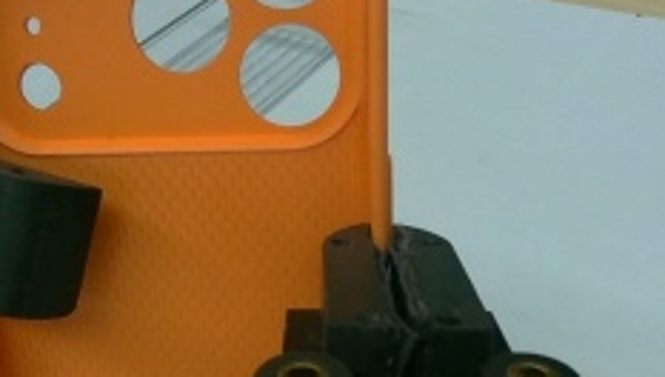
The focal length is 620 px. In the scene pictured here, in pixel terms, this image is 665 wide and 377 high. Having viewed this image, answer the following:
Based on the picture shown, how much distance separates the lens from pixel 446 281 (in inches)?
3.14

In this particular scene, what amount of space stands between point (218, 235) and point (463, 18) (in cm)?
31.5

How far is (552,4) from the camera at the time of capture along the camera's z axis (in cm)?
37.3

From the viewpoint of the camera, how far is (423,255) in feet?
0.284

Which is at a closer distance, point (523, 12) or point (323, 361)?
point (323, 361)

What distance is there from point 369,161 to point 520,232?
18.0cm

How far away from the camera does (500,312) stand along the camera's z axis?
0.743ft

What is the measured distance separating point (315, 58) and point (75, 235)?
291mm

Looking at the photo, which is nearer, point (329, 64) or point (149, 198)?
point (149, 198)

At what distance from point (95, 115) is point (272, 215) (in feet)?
0.100

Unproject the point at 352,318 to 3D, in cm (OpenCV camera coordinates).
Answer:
(0.2, 1.5, 6.9)

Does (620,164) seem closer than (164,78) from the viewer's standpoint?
No

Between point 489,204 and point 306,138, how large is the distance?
18.7 cm

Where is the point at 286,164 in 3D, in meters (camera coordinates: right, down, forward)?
(-0.007, -0.004, 0.094)

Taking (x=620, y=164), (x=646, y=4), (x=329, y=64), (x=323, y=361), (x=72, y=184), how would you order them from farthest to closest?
(x=646, y=4)
(x=329, y=64)
(x=620, y=164)
(x=72, y=184)
(x=323, y=361)

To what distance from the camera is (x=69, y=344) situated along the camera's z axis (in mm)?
97

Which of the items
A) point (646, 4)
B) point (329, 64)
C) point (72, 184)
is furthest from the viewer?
point (646, 4)

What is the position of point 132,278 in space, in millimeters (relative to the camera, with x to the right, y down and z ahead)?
(-31, 14, 97)

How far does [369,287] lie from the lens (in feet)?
0.250

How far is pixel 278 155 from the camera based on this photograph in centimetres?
9.4

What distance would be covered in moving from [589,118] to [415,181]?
8.9 cm

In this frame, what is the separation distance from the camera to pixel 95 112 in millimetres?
94

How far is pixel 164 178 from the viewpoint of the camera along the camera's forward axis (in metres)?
0.095
